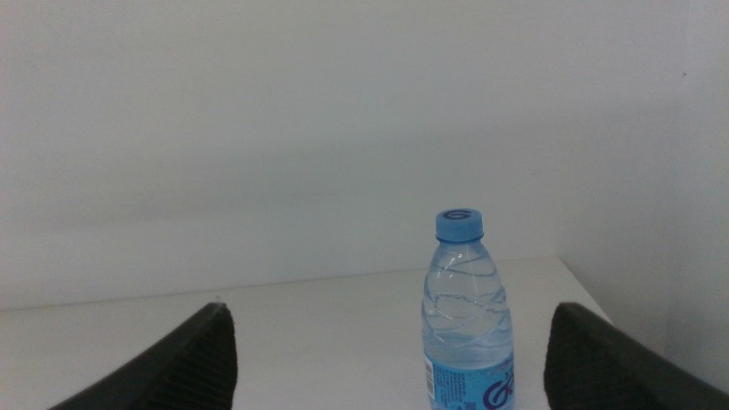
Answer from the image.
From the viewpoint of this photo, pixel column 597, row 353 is 3.8 in away.
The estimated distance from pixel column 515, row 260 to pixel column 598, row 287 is 4.6 in.
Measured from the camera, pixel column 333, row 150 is 24.4 in away.
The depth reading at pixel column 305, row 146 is 24.3 in.
